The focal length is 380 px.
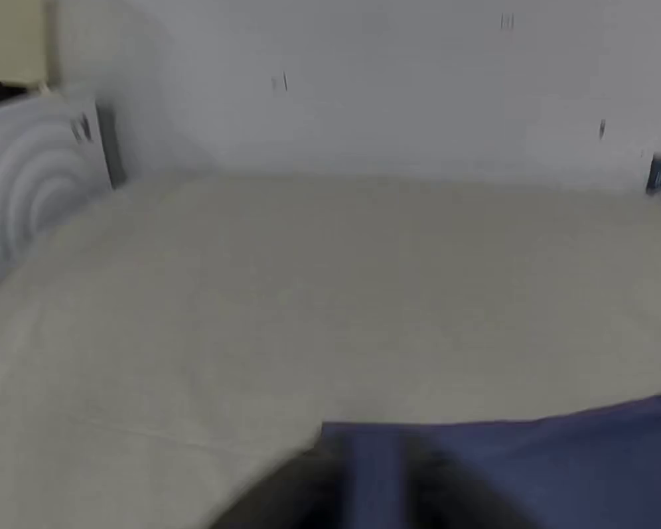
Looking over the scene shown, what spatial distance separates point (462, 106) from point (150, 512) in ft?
3.620

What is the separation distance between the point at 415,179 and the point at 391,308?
51.3 centimetres

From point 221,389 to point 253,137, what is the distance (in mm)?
944

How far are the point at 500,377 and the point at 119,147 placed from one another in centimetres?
139.1

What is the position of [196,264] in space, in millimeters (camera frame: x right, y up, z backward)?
(-200, 0, -543)

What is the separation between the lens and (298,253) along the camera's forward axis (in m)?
0.561

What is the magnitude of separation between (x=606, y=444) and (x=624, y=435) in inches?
0.91

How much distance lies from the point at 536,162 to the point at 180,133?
1.138 meters

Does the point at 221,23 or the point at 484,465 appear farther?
the point at 221,23

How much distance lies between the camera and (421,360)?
0.366 metres

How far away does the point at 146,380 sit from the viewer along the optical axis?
352 millimetres

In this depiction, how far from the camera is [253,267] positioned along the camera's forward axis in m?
0.529

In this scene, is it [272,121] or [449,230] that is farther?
[272,121]

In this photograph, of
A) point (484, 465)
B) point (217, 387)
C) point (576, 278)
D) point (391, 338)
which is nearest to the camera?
point (484, 465)

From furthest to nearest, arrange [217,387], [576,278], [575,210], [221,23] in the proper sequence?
[221,23], [575,210], [576,278], [217,387]

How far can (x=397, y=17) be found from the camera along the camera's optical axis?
0.880 meters

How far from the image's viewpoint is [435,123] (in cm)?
100.6

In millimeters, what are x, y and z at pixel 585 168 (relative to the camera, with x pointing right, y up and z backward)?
(789, 309, -972)

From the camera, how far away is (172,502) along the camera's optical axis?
9.59 inches

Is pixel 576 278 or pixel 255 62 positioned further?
pixel 255 62

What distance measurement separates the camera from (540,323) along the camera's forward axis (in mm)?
401

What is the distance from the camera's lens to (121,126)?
3.838ft

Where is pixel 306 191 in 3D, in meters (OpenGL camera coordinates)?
(-0.053, 0.156, -0.797)
